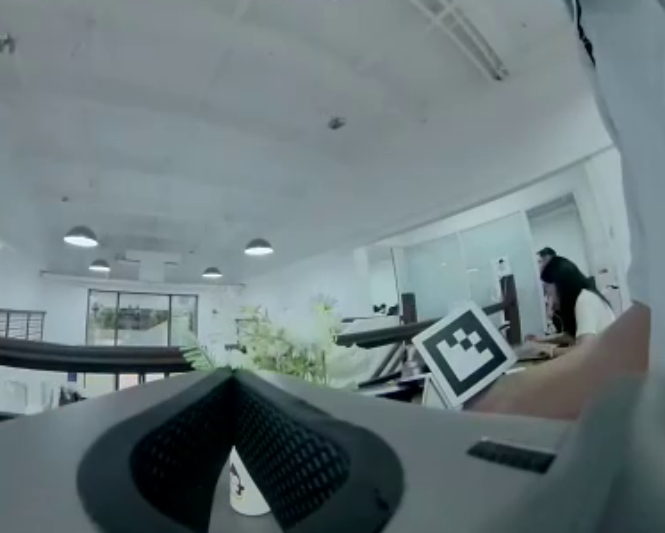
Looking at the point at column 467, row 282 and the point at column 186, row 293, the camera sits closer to the point at column 467, row 282.
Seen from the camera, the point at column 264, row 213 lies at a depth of 6.0 m.
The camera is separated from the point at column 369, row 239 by 4.7 m.
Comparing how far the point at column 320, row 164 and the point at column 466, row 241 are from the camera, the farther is the point at column 466, row 241.
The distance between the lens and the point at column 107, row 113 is 2.3 m.
